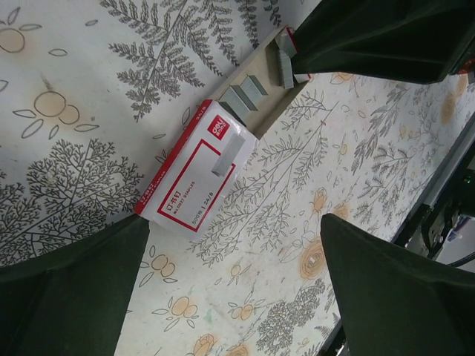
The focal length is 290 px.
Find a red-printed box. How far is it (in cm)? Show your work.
Location: (185, 194)
Edges: (165, 227), (234, 119)
Size in pixels = √((234 − 165)² + (227 − 119)²) = 128 px
True size ≈ 6.8 cm
Distance from the camera = focal length × true size ÷ size in pixels = 290 × 6.8 ÷ 128 = 15.4 cm
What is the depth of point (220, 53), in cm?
15.4
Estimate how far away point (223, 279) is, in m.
0.196
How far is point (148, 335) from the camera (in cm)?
17.1
